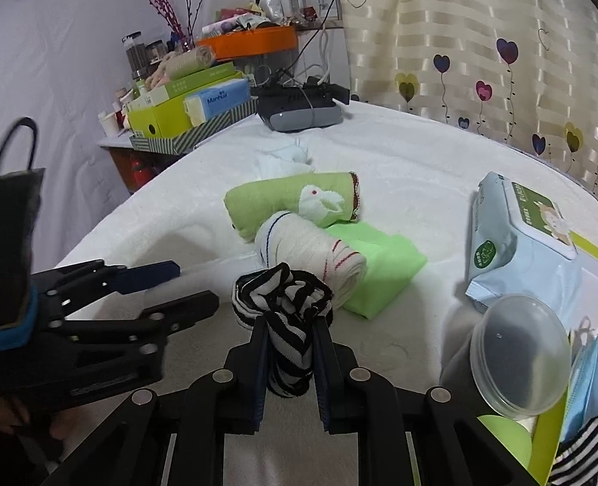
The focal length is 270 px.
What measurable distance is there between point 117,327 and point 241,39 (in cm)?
74.5

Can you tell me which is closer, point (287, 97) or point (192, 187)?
point (192, 187)

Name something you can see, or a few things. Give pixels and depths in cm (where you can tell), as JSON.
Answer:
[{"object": "cream sock roll", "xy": [311, 253], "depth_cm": 16.3}, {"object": "green rabbit towel roll", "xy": [289, 202], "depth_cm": 21.3}, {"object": "green-edged bin", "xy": [565, 439]}, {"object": "wipes pack", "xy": [522, 245]}, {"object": "flat green cloth", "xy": [380, 266], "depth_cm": 20.2}, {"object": "clear round lid", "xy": [522, 352]}]

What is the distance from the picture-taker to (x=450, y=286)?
0.610ft

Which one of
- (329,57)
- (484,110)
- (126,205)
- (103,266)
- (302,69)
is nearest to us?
(103,266)

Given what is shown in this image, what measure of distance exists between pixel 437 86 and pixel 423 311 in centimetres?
57.1

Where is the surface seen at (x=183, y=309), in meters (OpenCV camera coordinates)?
(-0.068, 0.039, 0.142)

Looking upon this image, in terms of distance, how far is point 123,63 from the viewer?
2.303ft

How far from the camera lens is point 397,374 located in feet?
0.477

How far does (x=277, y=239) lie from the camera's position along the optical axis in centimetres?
17.6

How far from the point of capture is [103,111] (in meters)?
0.744

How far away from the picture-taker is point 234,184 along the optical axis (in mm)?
319

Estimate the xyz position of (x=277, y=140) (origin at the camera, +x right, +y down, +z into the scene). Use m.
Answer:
(-0.034, -0.164, 0.400)

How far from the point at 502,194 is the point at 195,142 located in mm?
502

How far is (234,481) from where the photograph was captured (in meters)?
0.104

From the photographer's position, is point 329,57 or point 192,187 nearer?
point 192,187

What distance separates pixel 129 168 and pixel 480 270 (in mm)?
1167

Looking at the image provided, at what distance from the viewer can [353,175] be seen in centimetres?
21.6
